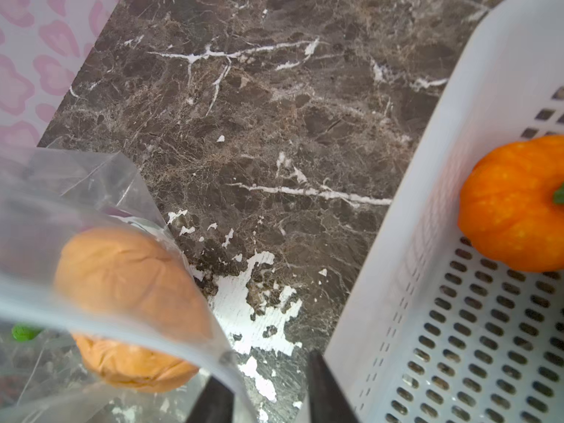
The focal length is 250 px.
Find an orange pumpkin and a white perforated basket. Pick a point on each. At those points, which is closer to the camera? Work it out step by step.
Orange pumpkin: at (542, 223), depth ~ 13.2 cm
White perforated basket: at (460, 358), depth ~ 17.4 cm
Depths: 13.2 < 17.4
Closer: orange pumpkin
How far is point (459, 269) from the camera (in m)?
0.190
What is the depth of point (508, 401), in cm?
16.0
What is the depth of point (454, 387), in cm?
17.1
